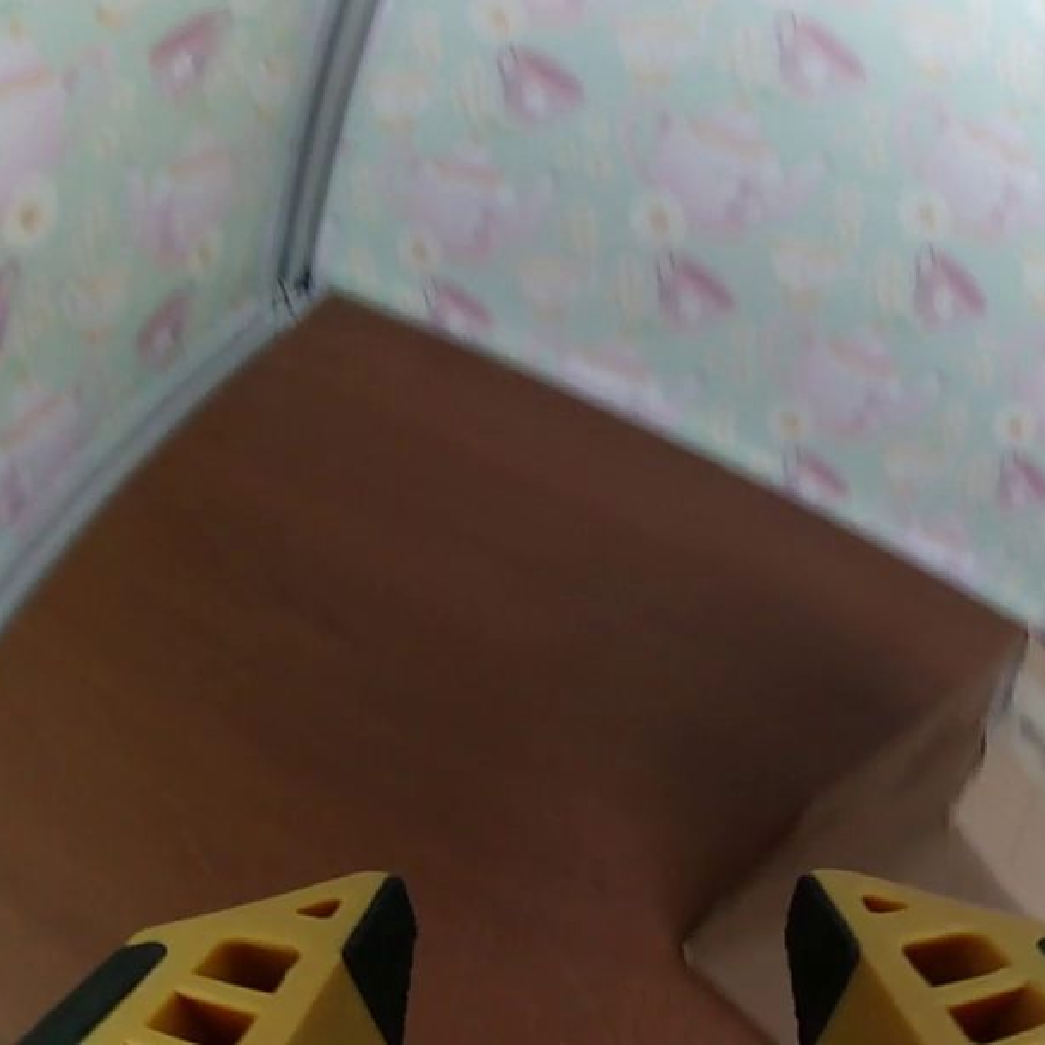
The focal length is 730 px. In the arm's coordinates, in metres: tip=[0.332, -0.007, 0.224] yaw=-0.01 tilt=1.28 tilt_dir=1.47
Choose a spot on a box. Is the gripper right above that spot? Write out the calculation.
Box: at (1013, 800)
Where the gripper would land: (451, 1027)
Error right in the image: about 0.149 m
Error up in the image: about 0.048 m
Image right, in the arm's axes = (cos(yaw), sin(yaw)) = (cos(-0.01), sin(-0.01)) = (1.000, -0.010)
Image up, in the arm's axes = (-sin(yaw), cos(yaw)) = (0.010, 1.000)
Move = error right * image right + error up * image up = 0.149 * (1.000, -0.010) + 0.048 * (0.010, 1.000) = (0.149, 0.047) m
Target = tip + move = (0.332, -0.007) + (0.149, 0.047) = (0.481, 0.040) m
Length of the move = sqrt(0.149^2 + 0.047^2) = 0.156 m
Lined up (within 0.02 m)? 0.156 >= 0.02, so no
